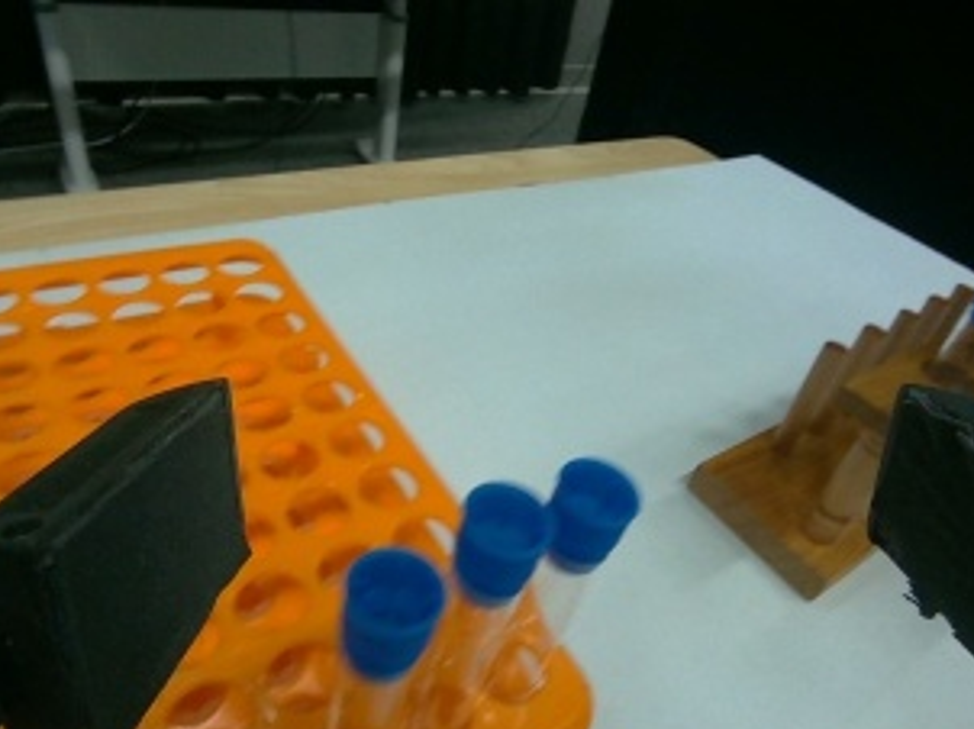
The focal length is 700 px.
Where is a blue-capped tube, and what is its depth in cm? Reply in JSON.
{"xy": [598, 501], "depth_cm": 13.2}
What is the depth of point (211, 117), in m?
2.000
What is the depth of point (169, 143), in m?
1.845
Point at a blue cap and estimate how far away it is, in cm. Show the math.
Location: (391, 604)
Edges: (393, 549), (393, 675)
Apparent span = 675 - 549 = 126 px
Actual span ≈ 2.0 cm
Depth = focal length · actual span / apparent span = 700 · 2.0 / 126 = 11.1 cm
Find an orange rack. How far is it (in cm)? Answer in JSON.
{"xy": [75, 337], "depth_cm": 24.3}
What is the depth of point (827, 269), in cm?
50.6
